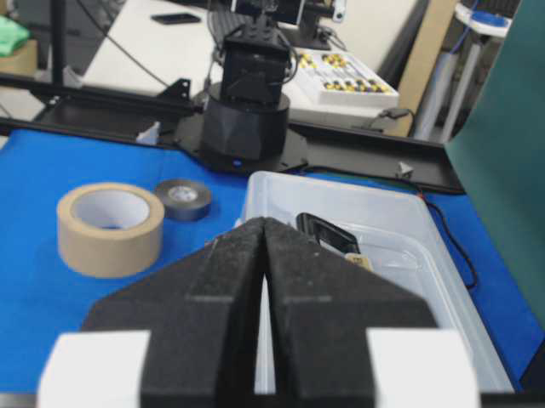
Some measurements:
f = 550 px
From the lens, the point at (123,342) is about 0.079 m away.
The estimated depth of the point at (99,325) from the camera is 0.081 m.
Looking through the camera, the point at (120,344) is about 0.079 m away.
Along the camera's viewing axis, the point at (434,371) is 0.078 m out.
